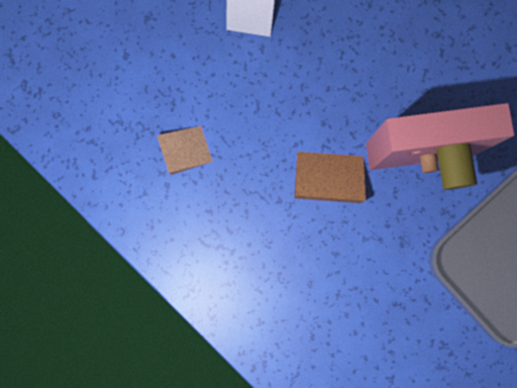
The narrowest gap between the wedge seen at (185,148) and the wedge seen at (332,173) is 12.0 centimeters.
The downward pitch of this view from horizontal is 83 deg.
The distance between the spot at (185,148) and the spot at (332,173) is 21.1 centimeters.
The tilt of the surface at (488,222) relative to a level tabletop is 0 deg.
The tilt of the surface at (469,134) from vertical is 89 deg.
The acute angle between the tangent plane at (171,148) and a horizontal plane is 21 deg.
